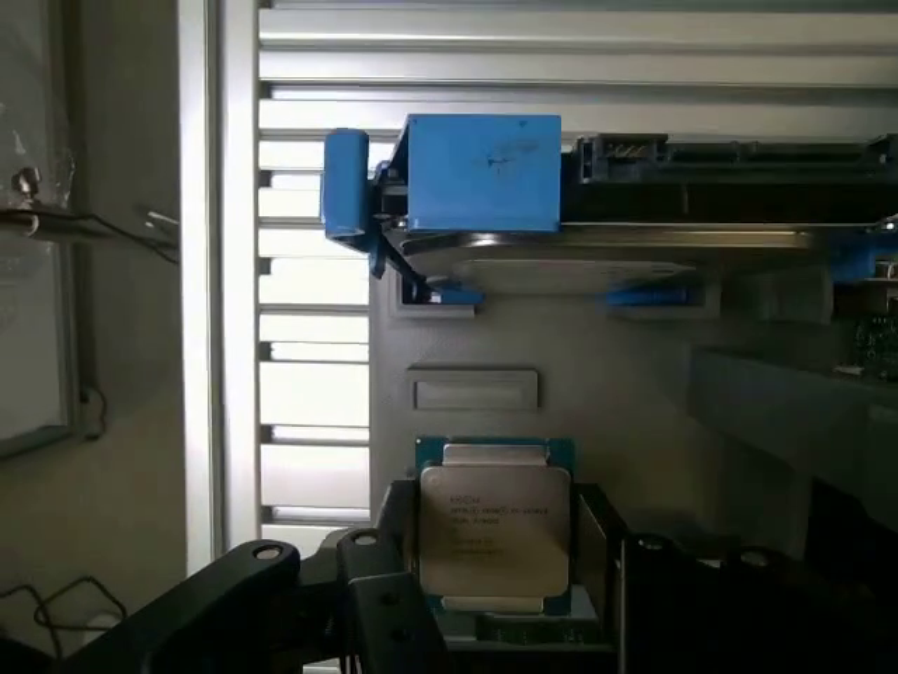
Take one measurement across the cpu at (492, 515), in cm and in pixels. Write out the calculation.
Physical size ≈ 4.2 cm
Endpoints: (490, 610), (494, 442)
Apparent size = √((494 - 490)² + (610 - 442)²) = 168 px
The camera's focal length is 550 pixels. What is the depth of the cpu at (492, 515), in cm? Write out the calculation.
Distance from the camera = focal length × physical size / apparent size = 550 × 4.2 / 168 = 13.8 cm
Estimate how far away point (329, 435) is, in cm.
26.4
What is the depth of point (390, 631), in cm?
7.4
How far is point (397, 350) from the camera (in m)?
0.251
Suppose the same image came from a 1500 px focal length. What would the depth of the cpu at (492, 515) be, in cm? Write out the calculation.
Distance from the camera = focal length × physical size / apparent size = 1500 × 4.2 / 168 = 37.5 cm
